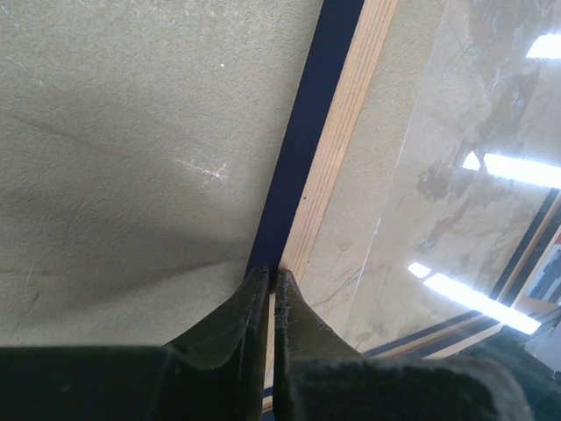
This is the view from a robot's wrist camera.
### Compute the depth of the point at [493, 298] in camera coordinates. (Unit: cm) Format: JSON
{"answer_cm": 39.0}

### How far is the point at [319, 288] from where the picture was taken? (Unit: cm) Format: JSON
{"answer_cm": 20.1}

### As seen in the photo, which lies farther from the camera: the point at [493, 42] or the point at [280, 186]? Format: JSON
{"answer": "point at [493, 42]"}

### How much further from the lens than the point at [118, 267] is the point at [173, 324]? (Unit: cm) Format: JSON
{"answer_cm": 2.6}

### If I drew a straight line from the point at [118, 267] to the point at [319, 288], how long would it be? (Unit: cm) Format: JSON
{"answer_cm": 10.7}

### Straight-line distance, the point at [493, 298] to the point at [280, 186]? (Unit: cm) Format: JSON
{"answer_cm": 35.0}

